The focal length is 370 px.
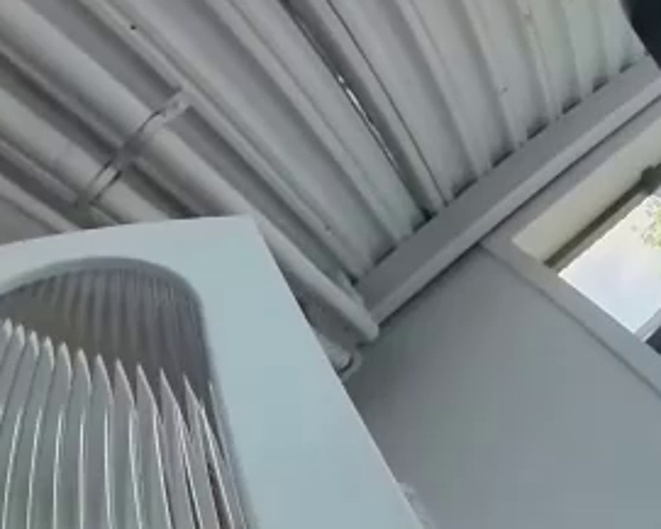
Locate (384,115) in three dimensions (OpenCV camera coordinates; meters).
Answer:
(0.188, -0.560, 1.387)

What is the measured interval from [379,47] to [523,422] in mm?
1370

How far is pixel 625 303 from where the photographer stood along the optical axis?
134.1 cm

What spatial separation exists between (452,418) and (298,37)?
137.7cm

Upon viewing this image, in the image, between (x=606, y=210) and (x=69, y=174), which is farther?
(x=606, y=210)

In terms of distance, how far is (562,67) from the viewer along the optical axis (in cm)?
151.2

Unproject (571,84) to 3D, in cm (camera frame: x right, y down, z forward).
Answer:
(111.6, -94.3, 157.7)

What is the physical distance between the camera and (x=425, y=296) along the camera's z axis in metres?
1.577

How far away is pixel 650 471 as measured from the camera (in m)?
0.699

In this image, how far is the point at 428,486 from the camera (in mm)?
1044

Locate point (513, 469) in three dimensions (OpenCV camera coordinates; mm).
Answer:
(567, 616, 930)

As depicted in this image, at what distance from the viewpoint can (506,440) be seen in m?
1.003

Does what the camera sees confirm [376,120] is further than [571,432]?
Yes

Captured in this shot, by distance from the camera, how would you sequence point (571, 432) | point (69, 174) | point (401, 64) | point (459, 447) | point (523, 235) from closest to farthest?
point (69, 174)
point (571, 432)
point (459, 447)
point (401, 64)
point (523, 235)

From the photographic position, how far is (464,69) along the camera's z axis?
141.5 cm

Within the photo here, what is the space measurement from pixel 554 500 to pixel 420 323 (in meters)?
0.867

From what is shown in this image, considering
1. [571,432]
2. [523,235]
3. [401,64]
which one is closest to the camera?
[571,432]

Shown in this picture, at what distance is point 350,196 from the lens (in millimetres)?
1529

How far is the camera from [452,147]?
62.61 inches

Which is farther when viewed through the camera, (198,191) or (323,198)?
(323,198)

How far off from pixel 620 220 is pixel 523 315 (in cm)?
94.3

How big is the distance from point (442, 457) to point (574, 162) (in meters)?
1.473

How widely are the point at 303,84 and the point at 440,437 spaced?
4.250 feet
